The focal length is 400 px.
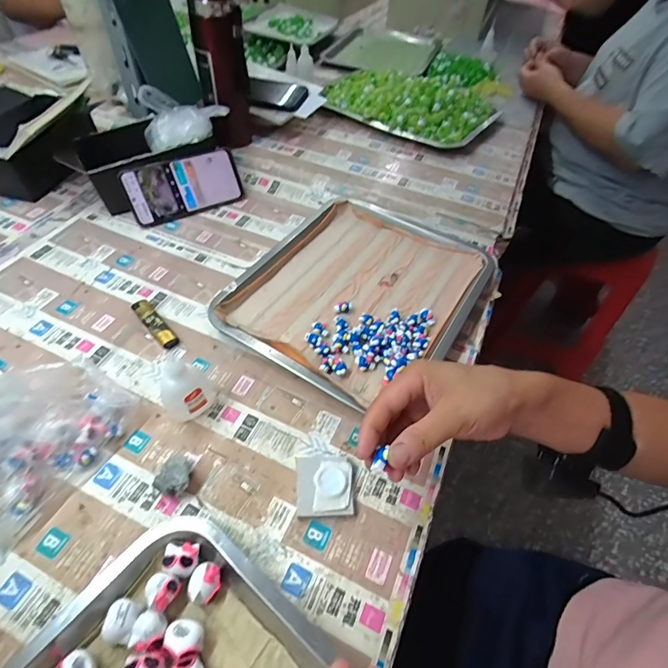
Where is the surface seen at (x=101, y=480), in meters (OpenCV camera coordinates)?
(-0.206, 0.130, 0.352)

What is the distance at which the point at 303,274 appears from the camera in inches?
21.03

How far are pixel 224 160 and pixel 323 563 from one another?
54.3 cm

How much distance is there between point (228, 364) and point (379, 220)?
1.031ft

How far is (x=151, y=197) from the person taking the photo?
559mm

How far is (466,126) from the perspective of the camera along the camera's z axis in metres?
0.69

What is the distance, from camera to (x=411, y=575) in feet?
1.04

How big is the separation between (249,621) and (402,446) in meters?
0.17

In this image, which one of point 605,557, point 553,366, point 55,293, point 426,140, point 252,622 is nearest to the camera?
point 252,622

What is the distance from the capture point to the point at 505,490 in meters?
1.03

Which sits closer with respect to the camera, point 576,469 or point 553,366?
point 576,469

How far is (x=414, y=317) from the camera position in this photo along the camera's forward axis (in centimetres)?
47.7

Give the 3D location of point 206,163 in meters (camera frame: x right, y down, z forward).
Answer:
(-0.187, -0.250, 0.581)

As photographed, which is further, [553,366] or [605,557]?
[553,366]

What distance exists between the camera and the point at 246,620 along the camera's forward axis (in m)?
0.29

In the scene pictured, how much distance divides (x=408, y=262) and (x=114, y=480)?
0.42m

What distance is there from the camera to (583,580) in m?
0.40

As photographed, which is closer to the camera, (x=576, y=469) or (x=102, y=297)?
(x=576, y=469)

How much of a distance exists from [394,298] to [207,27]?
0.45 meters

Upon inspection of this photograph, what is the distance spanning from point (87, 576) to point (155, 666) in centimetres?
9.2

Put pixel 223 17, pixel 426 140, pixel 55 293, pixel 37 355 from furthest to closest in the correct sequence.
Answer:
pixel 426 140 → pixel 223 17 → pixel 55 293 → pixel 37 355

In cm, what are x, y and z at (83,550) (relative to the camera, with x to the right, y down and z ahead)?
(-20.0, 17.3, 31.6)

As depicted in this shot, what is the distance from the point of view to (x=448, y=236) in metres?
0.57
